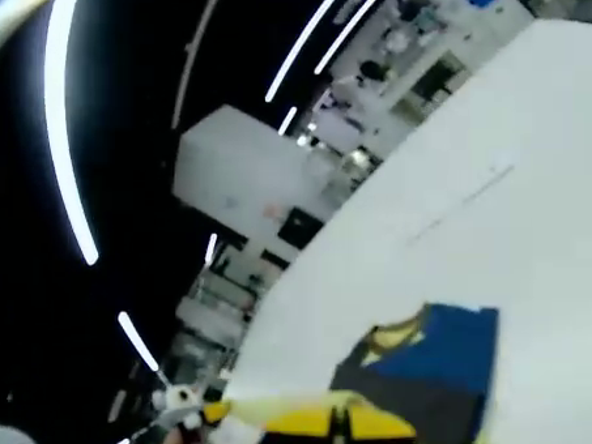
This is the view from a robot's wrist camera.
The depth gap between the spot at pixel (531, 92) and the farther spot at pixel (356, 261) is 15.0 inches.
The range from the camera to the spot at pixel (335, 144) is 101.8 inches.
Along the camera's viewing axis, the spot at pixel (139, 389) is 171.2 inches out.
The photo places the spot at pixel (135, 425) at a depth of 151.8 inches.
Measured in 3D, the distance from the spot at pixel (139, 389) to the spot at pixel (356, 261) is 238.5 inches.
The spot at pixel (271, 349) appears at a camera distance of 40.7 inches.
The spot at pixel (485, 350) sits 8.2 inches from the camera.
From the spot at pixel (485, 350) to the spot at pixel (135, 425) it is 256.4 inches.
